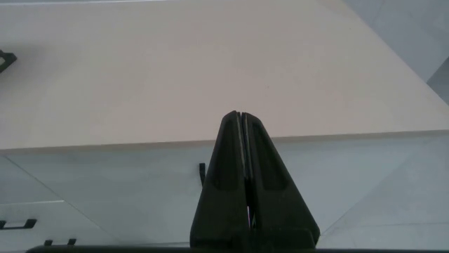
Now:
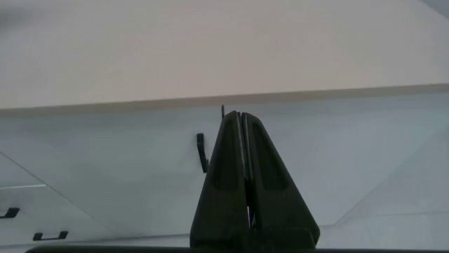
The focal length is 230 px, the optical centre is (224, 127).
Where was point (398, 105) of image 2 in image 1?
[368, 143]
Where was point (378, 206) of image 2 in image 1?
[365, 217]
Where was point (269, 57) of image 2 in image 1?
[261, 98]
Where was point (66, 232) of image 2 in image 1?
[74, 240]
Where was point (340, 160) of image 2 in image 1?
[323, 183]
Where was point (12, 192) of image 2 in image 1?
[33, 206]
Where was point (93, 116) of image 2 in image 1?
[112, 151]
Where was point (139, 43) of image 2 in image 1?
[149, 82]
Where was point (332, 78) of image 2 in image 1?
[313, 120]
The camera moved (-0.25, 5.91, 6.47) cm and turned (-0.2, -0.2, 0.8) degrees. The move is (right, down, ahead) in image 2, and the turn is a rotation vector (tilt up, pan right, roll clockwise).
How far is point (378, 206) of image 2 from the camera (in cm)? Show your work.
Same point in image 1: (365, 217)
Lens distortion: small
Without the rotation = (365, 217) rotated by (0.2, 0.2, -0.8) degrees = (367, 214)
Shift in x = 367 − 378 = -11 px
Pixels from centre = 367 − 224 = 143 px
Depth = (focal length × move right − pixels from centre × move ahead) ÷ shift = (230 × (-0.25) − 143 × 6.47) ÷ (-11) = (-57.5 − 925.21) ÷ (-11) = -982.71 ÷ (-11) = 89.3 cm
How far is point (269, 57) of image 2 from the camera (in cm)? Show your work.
Same point in image 1: (261, 98)
Lens distortion: small
Without the rotation = (261, 98) rotated by (0.2, 0.2, -0.8) degrees = (261, 97)
Shift in y = 97 − 57 = 40 px
Pixels from centre = 97 − 127 = -30 px
Depth = (focal length × move down − pixels from centre × move ahead) ÷ shift = (230 × 5.91 − (-30) × 6.47) ÷ 40 = (1359.3 − (-194.1)) ÷ 40 = 1553.4 ÷ 40 = 38.8 cm
